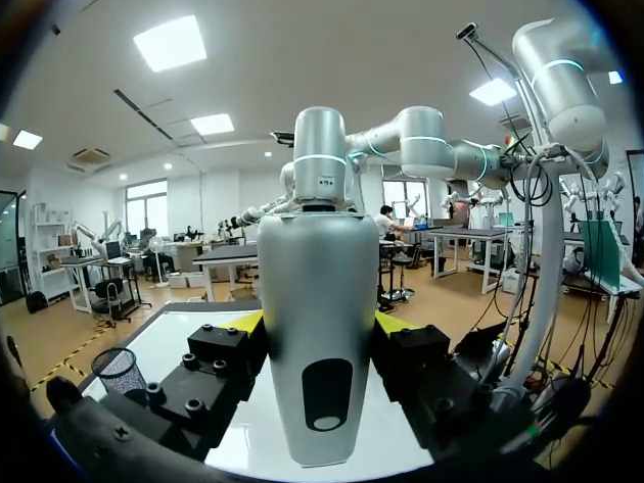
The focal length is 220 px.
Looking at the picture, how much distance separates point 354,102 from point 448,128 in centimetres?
208.4

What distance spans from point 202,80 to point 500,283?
14.544 feet

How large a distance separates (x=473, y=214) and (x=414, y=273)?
3.28 metres

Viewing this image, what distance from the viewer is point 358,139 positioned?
71.5cm

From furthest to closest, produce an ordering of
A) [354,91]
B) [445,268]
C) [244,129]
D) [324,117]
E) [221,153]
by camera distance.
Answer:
[221,153], [445,268], [244,129], [354,91], [324,117]

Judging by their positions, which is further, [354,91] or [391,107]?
[391,107]

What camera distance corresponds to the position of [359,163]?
0.78 m

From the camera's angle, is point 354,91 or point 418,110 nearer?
point 418,110

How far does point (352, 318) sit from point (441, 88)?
122.85 inches

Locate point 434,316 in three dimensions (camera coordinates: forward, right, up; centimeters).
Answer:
(191.2, 115.7, -77.4)

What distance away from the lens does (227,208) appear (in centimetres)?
484.2

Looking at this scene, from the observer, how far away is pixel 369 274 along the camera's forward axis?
8.8 cm

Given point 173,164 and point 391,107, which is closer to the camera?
point 391,107

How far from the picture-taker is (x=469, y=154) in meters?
0.46

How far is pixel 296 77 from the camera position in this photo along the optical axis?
188.4 cm

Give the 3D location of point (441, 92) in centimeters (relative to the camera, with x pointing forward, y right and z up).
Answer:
(203.4, 158.9, 196.9)

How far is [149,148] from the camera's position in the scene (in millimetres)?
2749

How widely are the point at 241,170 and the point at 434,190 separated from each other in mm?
5219

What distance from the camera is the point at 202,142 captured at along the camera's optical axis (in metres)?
3.23

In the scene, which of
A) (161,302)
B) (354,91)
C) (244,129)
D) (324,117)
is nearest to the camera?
(324,117)

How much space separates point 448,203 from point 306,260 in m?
3.58

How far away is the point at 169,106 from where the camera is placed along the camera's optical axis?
180.2 centimetres

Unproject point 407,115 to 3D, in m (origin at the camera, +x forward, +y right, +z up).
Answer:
(0.440, 0.212, 0.310)
